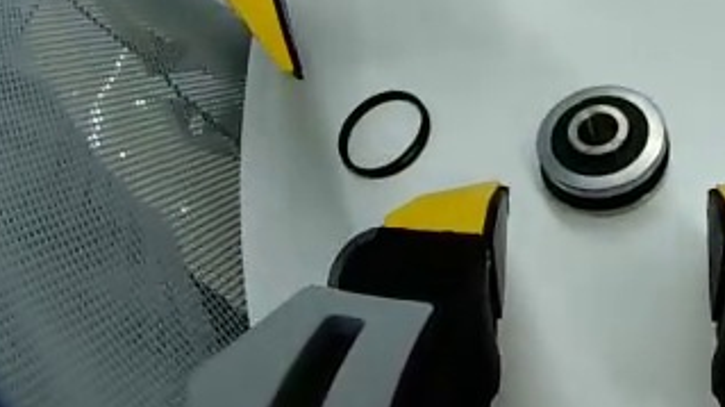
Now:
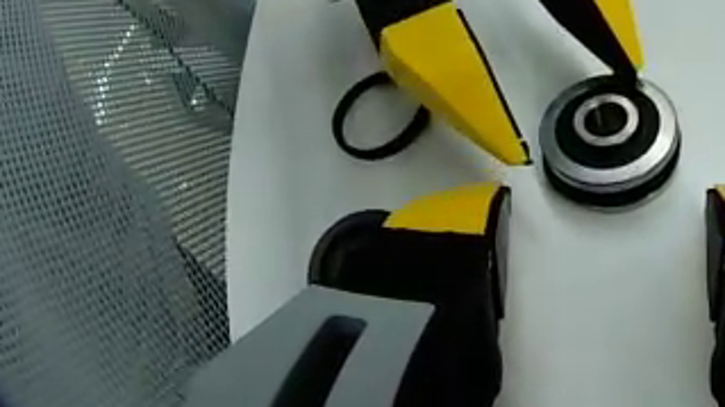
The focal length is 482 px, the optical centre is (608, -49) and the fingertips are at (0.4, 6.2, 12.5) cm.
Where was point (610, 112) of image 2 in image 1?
[601, 122]
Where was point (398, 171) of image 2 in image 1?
[404, 187]
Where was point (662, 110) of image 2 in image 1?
[651, 118]
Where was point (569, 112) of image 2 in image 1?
[563, 123]
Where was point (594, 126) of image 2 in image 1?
[587, 135]
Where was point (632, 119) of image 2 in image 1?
[623, 128]
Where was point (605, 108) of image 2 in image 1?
[597, 118]
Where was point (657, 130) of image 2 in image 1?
[647, 138]
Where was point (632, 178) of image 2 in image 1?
[625, 183]
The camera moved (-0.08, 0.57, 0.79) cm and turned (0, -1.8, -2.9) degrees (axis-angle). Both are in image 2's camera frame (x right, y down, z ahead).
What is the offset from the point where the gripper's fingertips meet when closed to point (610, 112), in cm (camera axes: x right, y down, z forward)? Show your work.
Same point in image 1: (601, 122)
Lens distortion: small
Without the rotation = (601, 122) rotated by (0, 1.8, 2.9) degrees = (607, 122)
Shift in y = 122 − 112 = 10 px
Pixels from centre = 122 − (-49) = 171 px
Depth = (focal length × move down − pixels from centre × move ahead) / shift = (482 × 0.57 − 171 × 0.79) / 10 = (274.74 − 135.09) / 10 = 139.65 / 10 = 14.0 cm
Right of the camera ≈ 0.1 cm
Down from the camera ≈ 4.9 cm
From the fingertips = (right, down, depth) − fingertips = (0.1, 4.9, 14.0) − (0.4, 6.2, 12.5) = (-0.3, -1.3, 1.5) cm
If I closed now, would that point be between the fingertips? maybe
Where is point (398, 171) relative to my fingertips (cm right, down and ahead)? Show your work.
Same point in image 1: (404, 187)
Lens distortion: too large to triangulate
Depth ≈ 14.8 cm
Right of the camera ≈ -7.5 cm
Down from the camera ≈ 7.9 cm
From the fingertips = (right, down, depth) − fingertips = (-7.5, 7.9, 14.8) − (0.4, 6.2, 12.5) = (-7.9, 1.7, 2.3) cm
If I closed now, would that point be between the fingertips? no
